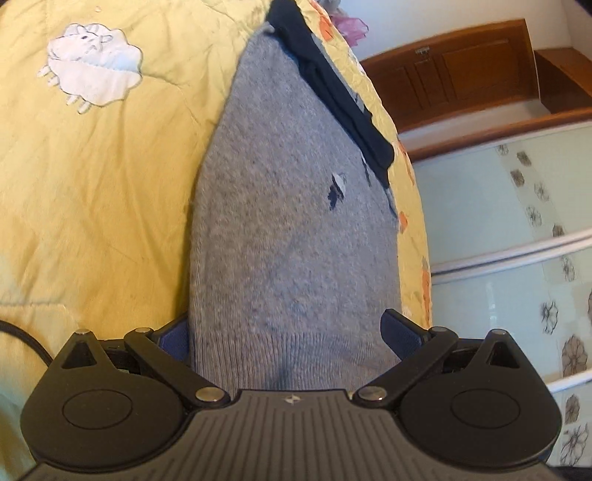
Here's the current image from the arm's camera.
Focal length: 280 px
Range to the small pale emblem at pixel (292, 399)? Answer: 58 mm
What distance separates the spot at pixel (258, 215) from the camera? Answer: 194 mm
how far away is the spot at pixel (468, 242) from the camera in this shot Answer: 1138 mm
